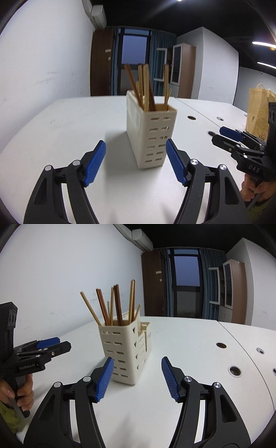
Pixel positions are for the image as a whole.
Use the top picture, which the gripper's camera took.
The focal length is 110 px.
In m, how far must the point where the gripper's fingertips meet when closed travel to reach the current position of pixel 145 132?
0.073

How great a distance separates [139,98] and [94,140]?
23.8 cm

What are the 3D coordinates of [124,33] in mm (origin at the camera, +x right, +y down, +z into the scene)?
(-373, -2591, 2541)

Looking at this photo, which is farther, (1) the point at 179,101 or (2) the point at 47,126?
(1) the point at 179,101

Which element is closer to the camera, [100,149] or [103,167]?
[100,149]

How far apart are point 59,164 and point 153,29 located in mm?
3660

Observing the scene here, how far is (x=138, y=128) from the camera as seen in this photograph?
22.2 centimetres

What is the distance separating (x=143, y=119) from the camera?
19.4 cm

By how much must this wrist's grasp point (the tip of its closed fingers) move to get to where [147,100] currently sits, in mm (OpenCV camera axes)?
(19, -62, 49)

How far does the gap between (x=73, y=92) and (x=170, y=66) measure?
92.10 inches

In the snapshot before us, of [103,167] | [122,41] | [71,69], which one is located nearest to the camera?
[103,167]

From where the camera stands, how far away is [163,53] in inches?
105.43

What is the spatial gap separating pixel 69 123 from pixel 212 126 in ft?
2.455

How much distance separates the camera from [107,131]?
0.407 meters

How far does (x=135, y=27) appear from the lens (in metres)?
2.442

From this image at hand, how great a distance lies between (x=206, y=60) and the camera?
1.705 meters

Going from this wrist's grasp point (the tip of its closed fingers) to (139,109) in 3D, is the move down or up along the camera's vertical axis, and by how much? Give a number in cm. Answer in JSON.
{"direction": "up", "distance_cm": 4.8}

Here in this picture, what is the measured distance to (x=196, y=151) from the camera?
315mm

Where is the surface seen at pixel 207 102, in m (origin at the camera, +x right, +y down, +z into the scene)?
(0.796, -0.149, 0.990)

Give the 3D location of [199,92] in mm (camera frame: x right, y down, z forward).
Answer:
(1391, -513, 2004)

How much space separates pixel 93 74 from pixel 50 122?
1924 mm

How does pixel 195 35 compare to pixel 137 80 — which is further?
pixel 137 80

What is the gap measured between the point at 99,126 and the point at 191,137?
15.46 inches

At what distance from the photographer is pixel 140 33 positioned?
2594 millimetres

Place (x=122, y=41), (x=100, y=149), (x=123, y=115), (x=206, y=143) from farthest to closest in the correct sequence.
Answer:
(x=122, y=41) > (x=123, y=115) > (x=206, y=143) > (x=100, y=149)

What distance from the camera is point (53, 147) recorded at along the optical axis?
27.4 centimetres

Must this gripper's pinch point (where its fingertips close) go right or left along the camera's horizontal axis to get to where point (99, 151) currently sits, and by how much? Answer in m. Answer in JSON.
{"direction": "left", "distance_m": 0.036}
